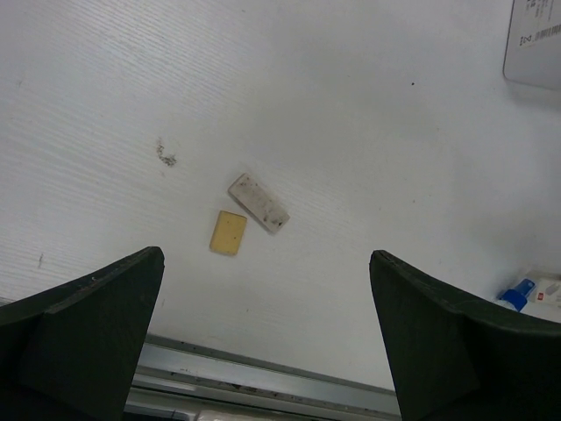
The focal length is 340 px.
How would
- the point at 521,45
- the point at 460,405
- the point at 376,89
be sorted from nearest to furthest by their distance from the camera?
the point at 460,405 < the point at 376,89 < the point at 521,45

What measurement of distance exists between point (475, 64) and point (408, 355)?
34.0 centimetres

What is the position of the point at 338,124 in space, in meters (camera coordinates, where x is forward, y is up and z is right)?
(0.302, 0.081, 0.055)

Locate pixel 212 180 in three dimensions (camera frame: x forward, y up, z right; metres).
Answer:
(0.276, 0.029, -0.052)

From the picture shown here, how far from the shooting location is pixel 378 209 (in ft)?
1.071

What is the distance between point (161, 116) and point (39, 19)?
0.096 meters

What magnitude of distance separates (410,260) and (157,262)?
276mm

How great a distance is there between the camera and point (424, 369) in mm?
94

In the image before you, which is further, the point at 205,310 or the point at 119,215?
the point at 205,310

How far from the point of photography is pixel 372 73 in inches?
11.99

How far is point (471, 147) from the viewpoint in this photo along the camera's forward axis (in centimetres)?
35.0

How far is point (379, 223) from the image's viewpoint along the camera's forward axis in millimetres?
330

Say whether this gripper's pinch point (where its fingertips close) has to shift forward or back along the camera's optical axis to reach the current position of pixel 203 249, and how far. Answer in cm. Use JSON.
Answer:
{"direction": "forward", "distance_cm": 13.3}

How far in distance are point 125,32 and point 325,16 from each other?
15.9 centimetres

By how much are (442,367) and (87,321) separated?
0.093m

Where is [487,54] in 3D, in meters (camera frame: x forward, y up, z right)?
(0.340, 0.162, 0.212)

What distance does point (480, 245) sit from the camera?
373 mm

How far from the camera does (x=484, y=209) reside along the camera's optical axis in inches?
14.47

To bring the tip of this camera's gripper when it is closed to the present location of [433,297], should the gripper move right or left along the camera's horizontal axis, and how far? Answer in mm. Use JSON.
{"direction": "right", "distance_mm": 47}

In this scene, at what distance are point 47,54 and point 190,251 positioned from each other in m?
0.170

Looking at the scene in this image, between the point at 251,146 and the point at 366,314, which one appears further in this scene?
the point at 366,314

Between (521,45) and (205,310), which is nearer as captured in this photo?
(205,310)

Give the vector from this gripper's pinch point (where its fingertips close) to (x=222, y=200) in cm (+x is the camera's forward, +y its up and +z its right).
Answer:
(13.2, 3.0, -3.9)

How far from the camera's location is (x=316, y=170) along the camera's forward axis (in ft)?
0.991

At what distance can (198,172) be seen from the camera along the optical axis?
0.272m

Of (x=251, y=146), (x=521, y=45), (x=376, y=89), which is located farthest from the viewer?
(x=521, y=45)

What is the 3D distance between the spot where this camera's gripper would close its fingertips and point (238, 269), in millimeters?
150
